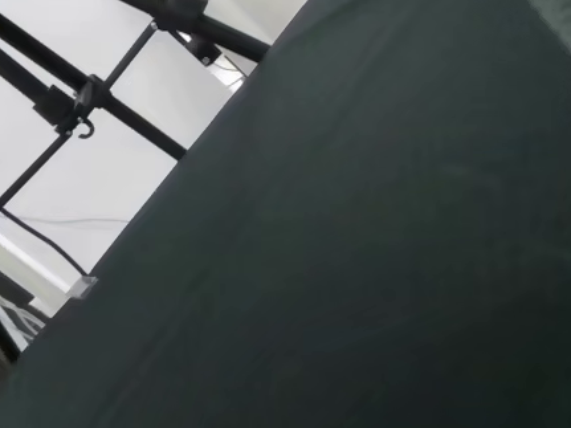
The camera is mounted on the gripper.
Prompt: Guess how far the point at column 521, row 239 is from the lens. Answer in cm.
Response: 21.8

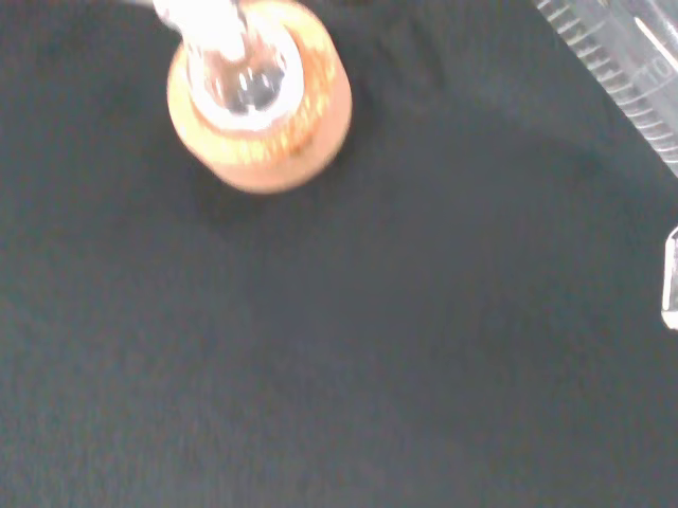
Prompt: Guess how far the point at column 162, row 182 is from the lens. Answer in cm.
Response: 34.9

